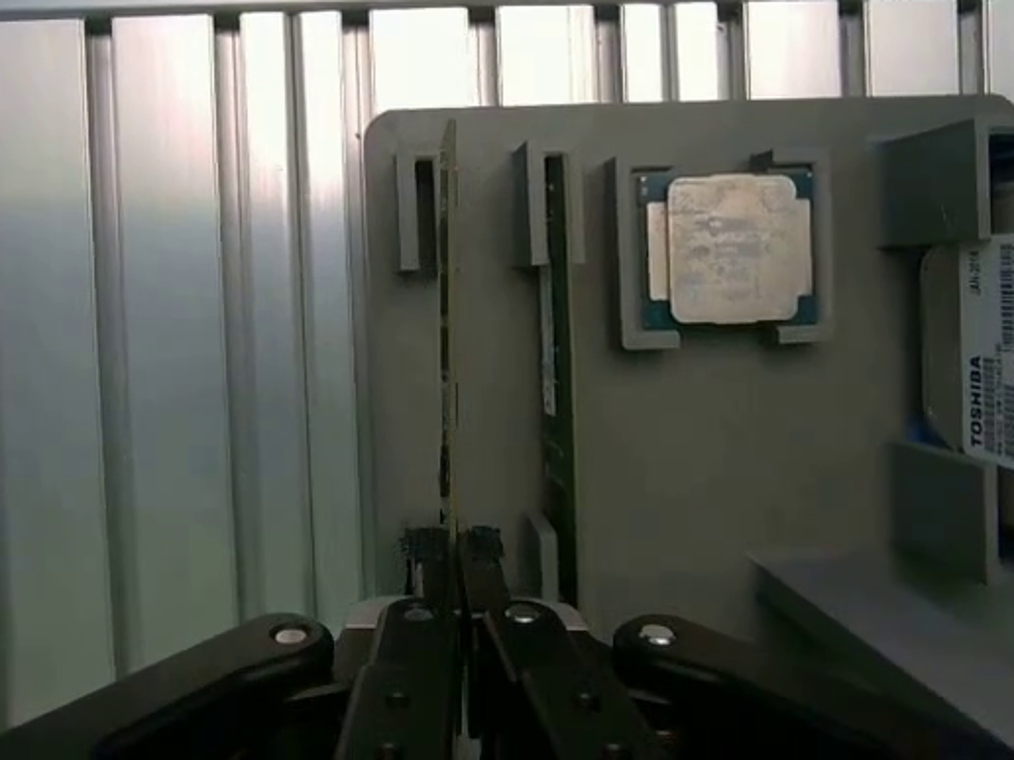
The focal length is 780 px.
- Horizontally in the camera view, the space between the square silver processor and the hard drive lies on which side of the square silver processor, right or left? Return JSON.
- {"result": "right"}
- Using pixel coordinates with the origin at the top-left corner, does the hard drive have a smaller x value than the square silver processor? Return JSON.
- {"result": "no"}
